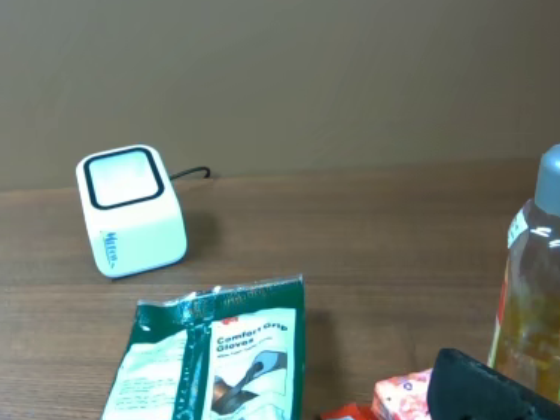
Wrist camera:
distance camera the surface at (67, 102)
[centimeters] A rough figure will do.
59 centimeters
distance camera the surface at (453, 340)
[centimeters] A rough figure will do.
37 centimeters
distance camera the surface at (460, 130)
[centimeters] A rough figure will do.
62 centimeters
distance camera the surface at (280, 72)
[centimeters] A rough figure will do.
58 centimeters
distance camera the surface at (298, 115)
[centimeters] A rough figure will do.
61 centimeters
